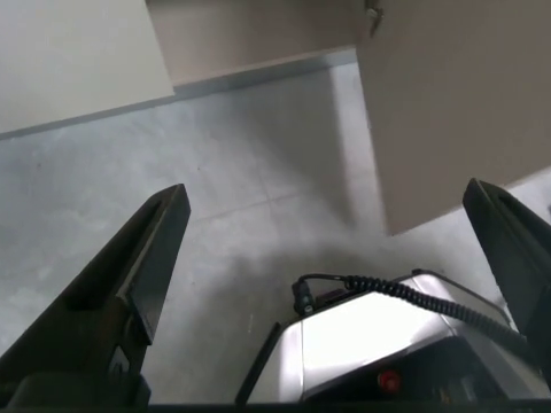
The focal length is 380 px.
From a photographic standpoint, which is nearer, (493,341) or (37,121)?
(493,341)

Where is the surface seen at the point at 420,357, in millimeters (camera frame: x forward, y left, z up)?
(504, -202, -210)

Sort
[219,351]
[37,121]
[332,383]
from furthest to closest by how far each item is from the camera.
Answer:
1. [219,351]
2. [37,121]
3. [332,383]

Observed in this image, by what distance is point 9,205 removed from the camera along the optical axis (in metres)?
0.69

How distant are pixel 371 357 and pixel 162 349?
389mm

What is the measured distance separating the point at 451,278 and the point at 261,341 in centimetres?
42.8

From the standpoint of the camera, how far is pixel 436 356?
1.663 feet

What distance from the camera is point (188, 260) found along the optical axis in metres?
0.72

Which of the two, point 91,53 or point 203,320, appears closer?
point 91,53

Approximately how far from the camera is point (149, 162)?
0.73 m

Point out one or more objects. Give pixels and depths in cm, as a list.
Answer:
- floor (279, 161): 77.1 cm

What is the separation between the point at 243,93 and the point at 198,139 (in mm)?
137

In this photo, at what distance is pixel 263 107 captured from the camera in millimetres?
779

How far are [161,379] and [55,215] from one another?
0.35 metres

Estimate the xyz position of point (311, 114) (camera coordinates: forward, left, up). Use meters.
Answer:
(0.796, -0.077, 0.197)

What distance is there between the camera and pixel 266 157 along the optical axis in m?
0.77

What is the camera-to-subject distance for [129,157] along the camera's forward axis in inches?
28.62

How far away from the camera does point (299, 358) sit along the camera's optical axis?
1.611 ft
